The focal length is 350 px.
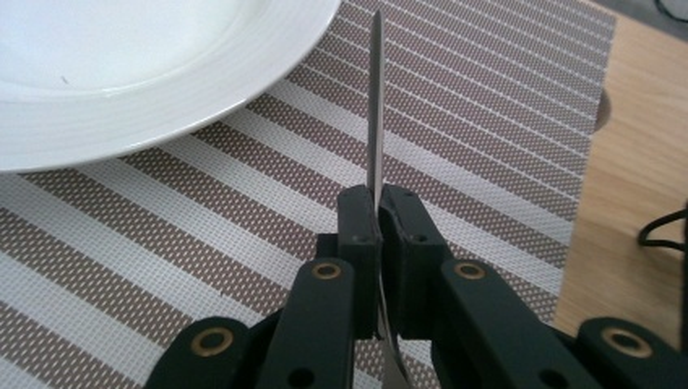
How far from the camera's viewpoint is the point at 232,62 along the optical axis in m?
0.120

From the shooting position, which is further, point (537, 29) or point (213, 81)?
point (537, 29)

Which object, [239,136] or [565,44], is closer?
[239,136]

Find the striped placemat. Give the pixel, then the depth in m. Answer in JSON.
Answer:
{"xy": [202, 235], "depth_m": 0.126}

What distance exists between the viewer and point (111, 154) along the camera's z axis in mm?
95

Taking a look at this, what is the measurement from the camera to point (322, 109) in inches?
6.10

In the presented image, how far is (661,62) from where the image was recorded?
199mm

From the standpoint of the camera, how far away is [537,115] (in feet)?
0.557

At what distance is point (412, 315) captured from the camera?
7.8 cm

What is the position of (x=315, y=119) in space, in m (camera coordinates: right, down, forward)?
(-0.012, -0.033, 0.152)

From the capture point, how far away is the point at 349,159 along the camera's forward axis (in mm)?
146

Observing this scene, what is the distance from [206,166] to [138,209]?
0.094 ft

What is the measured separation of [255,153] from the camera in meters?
0.142

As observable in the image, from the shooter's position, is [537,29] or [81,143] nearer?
[81,143]

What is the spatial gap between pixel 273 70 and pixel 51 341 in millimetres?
109

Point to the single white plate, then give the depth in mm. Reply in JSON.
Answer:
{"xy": [122, 98], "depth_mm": 111}

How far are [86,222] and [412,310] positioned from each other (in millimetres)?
116

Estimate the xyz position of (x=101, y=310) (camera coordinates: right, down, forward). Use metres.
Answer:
(-0.078, 0.037, 0.113)
